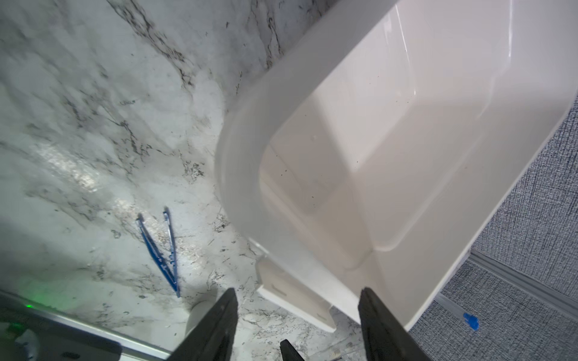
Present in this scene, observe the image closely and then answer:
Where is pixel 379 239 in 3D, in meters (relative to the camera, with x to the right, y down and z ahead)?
(0.100, 0.062, 0.244)

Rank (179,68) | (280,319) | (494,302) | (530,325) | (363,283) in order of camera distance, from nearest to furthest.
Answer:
(179,68) → (363,283) → (280,319) → (530,325) → (494,302)

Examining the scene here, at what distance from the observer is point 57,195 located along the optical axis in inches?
6.77

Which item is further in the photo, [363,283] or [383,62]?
[383,62]

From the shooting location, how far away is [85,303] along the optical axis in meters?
0.206

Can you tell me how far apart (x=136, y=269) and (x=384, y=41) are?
410 millimetres

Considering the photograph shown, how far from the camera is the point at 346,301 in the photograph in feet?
0.392

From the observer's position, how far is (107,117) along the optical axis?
0.172 meters

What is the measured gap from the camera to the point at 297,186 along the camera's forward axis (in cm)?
28.9

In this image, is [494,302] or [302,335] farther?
[494,302]

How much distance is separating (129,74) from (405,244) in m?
0.309

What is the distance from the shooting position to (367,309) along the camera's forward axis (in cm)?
8.2

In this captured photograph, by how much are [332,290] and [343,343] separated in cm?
51.8

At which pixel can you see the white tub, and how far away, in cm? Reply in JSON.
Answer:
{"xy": [237, 156], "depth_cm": 6.3}

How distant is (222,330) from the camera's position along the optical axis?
0.075 meters

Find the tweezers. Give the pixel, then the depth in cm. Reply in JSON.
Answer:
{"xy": [161, 262], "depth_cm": 22.9}

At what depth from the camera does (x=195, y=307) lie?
265 millimetres

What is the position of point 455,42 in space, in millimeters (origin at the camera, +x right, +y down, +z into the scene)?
(200, -169, 254)

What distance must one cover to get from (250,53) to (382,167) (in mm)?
229
